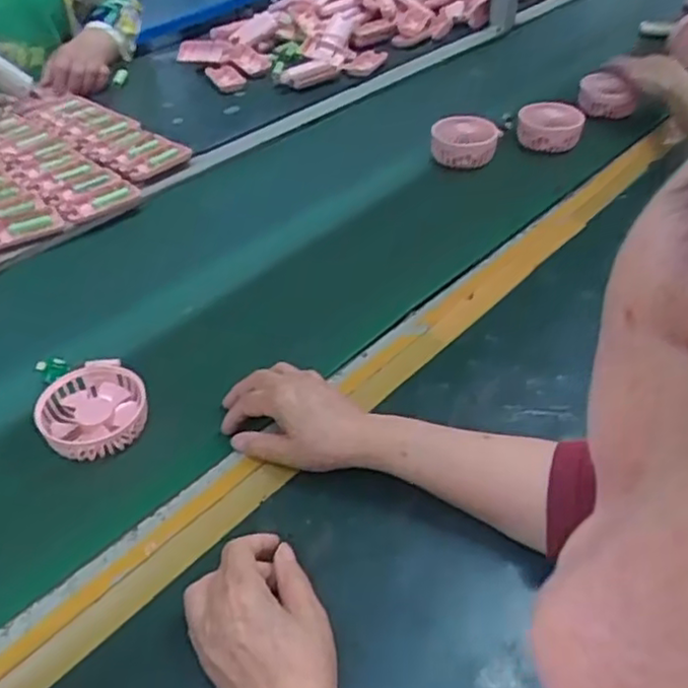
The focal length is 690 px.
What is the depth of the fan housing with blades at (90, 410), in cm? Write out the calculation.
Opposite edges: (33, 409), (148, 409)
Actual size ≈ 10.1 cm
Size in pixels = 148 - 33 = 115 px
Depth = focal length * actual size / size in pixels = 690 * 10.1 / 115 = 60.6 cm
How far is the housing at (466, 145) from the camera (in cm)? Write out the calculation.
Opposite edges: (430, 135), (501, 135)
Actual size ≈ 9.8 cm
Size in pixels = 501 - 430 = 71 px
Depth = focal length * actual size / size in pixels = 690 * 9.8 / 71 = 95.2 cm
